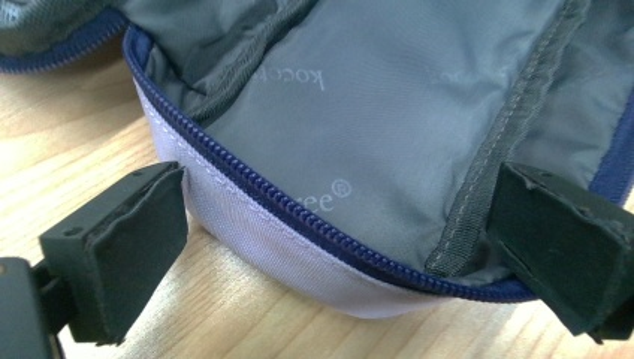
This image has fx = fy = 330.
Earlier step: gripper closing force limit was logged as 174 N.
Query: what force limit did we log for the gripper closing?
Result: The logged closing force limit was 174 N.
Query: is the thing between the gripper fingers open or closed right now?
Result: It's open, with its inside showing.
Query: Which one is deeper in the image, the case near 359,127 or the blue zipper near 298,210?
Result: the case
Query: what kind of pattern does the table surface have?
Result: light wood grain
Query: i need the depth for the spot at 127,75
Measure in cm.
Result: 12.0 cm
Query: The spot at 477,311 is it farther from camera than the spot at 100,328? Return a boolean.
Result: true
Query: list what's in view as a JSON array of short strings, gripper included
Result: ["zippered bag", "wooden table", "black gripper fingers"]
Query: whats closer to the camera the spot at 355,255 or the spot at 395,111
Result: the spot at 355,255
